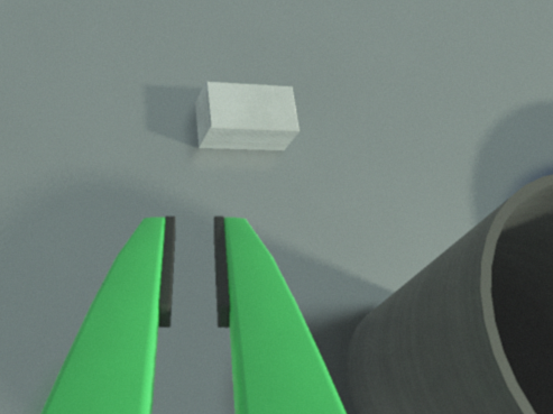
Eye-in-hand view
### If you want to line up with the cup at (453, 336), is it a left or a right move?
Right, no doubt.

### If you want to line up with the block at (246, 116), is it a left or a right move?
Right, no doubt.

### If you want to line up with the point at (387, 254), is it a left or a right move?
Right, no doubt.

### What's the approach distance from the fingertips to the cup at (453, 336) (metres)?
Close to 0.022 m.

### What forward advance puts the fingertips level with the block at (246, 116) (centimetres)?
About 14.3 cm, forward only.

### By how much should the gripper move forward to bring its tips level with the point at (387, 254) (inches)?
5.0 in more.

